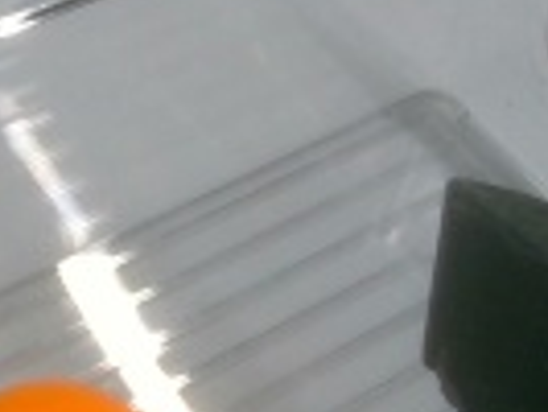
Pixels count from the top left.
3D dist the surface at (x=245, y=265) to the surface at (x=335, y=278) - 19 mm
the surface at (x=154, y=356) camera depth - 180 mm
range the surface at (x=199, y=269) to the surface at (x=253, y=199) - 23 mm
